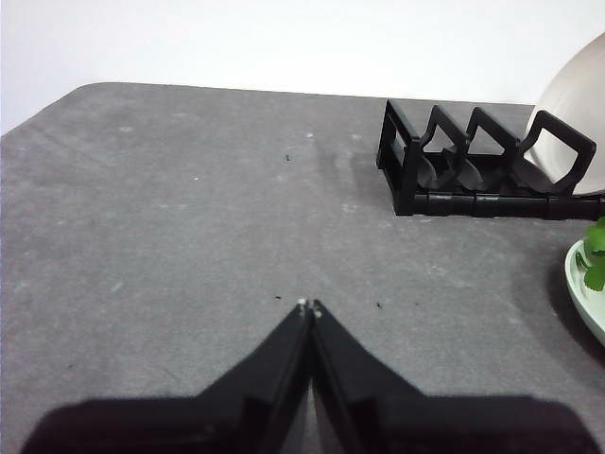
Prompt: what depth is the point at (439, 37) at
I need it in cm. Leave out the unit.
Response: 70.1

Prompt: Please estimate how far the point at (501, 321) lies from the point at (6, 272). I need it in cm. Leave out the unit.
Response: 35.3

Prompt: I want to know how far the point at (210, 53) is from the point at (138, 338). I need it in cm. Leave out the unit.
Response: 55.8

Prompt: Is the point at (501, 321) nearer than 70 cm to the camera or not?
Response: Yes

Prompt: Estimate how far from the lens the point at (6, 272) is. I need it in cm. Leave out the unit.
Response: 30.9

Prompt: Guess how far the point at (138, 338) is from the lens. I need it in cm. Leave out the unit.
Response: 26.8

